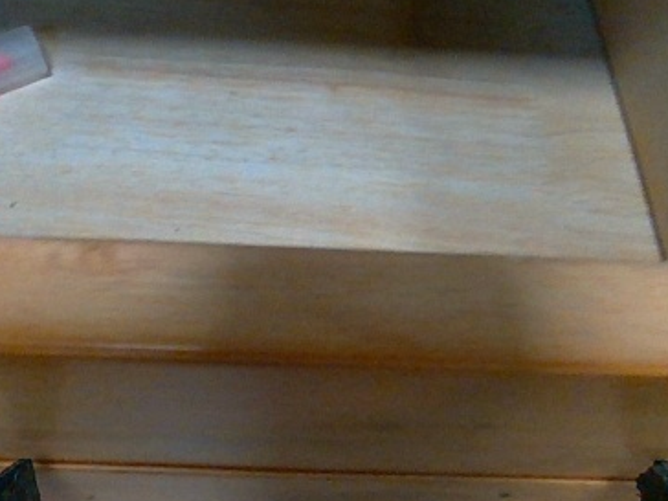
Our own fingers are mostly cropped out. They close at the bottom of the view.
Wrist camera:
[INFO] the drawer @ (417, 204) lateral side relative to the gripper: right
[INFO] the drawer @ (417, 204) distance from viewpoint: 21.2 cm
